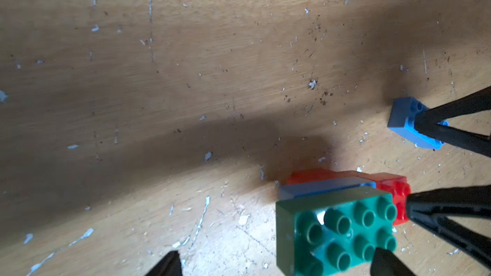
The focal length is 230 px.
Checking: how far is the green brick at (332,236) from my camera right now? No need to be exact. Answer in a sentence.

Measured from the camera, the green brick at (332,236) is 5 in away.

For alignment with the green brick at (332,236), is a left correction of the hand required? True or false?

false

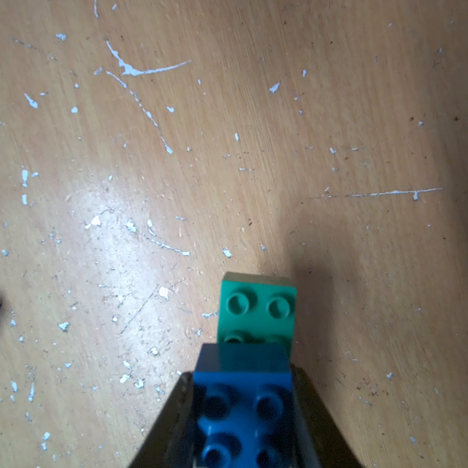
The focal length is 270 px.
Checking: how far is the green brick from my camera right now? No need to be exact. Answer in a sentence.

Measured from the camera, the green brick is 4 in away.

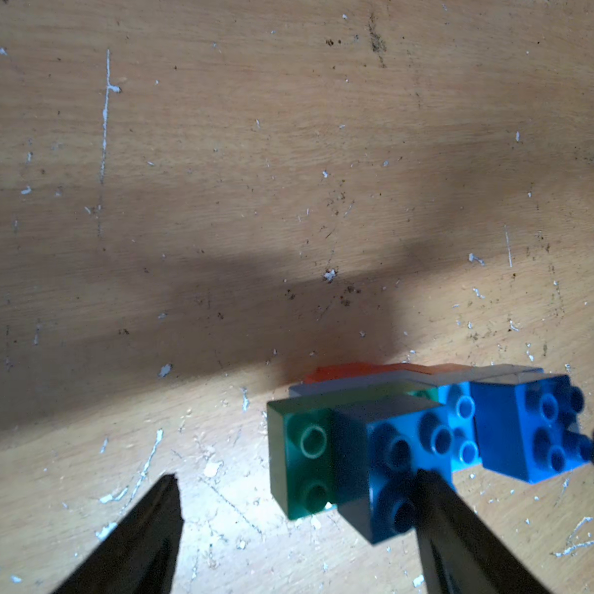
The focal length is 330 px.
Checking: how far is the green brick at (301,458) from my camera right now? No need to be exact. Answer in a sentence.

Measured from the camera, the green brick at (301,458) is 4 in away.

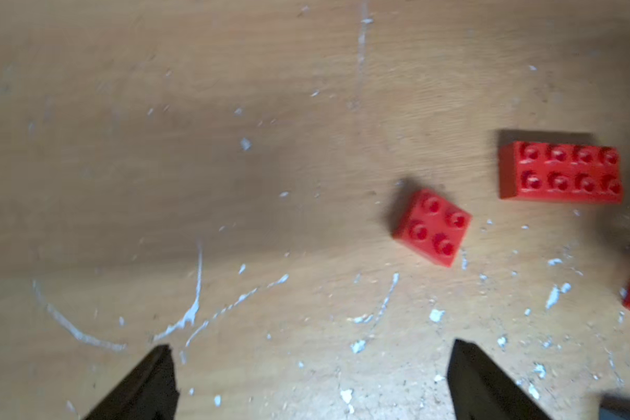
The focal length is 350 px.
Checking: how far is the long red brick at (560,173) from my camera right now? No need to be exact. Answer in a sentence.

Measured from the camera, the long red brick at (560,173) is 8 in away.

